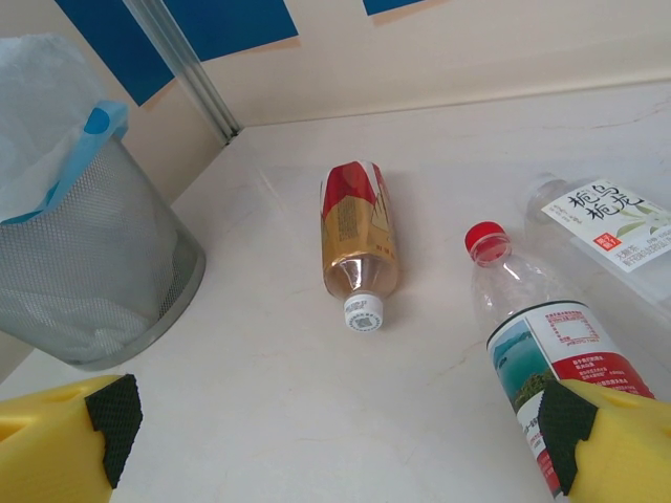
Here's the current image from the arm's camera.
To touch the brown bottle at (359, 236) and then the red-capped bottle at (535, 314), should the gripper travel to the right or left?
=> right
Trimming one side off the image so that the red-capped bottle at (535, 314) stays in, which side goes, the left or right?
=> left
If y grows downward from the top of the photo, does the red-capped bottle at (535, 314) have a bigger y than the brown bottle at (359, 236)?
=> yes
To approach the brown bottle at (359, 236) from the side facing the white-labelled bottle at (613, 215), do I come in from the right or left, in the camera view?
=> right
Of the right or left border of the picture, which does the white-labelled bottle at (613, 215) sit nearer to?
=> right
